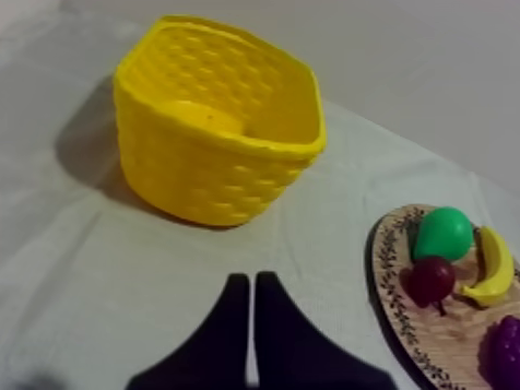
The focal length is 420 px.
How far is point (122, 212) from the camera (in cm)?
38.0
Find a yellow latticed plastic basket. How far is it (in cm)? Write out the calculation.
Position in the image: (215, 157)
Endpoints: (116, 73), (300, 172)
Size in the image = √((300 − 116)² + (172 − 73)²) = 209 px
Physical size ≈ 17.3 cm
Distance from the camera = focal length × physical size / size in the image = 420 × 17.3 / 209 = 34.8 cm
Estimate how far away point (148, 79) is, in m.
0.45
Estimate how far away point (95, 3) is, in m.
0.66
